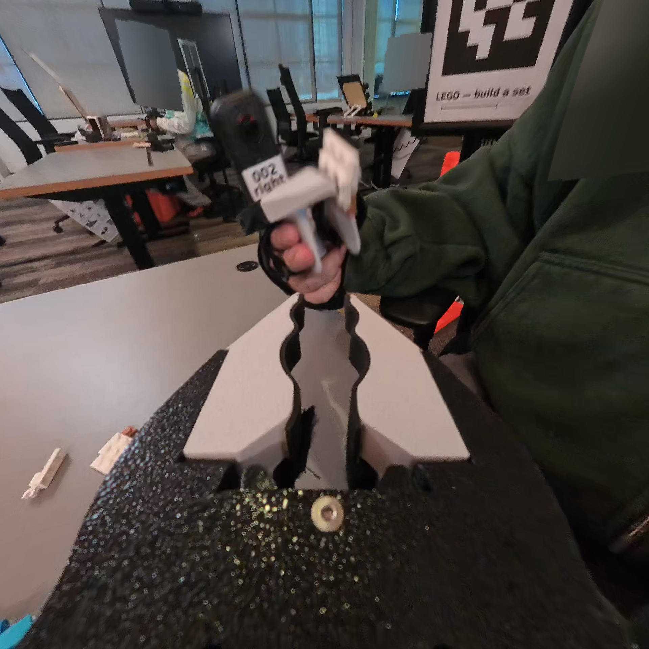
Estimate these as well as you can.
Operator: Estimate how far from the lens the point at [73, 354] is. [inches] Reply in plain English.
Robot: The point at [73, 354] sits 11.1 inches from the camera.
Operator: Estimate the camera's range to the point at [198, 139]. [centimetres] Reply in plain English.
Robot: The estimated depth of the point at [198, 139] from the camera is 249.5 centimetres.
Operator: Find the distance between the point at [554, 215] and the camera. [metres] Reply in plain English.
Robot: The z-distance from the camera to the point at [554, 215] is 0.211 metres.
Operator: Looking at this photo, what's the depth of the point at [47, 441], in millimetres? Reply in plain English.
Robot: In camera coordinates, the point at [47, 441] has a depth of 209 millimetres.
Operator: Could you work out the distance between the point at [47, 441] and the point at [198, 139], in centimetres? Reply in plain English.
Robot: From the point at [47, 441] to the point at [198, 139] it is 304.8 centimetres.
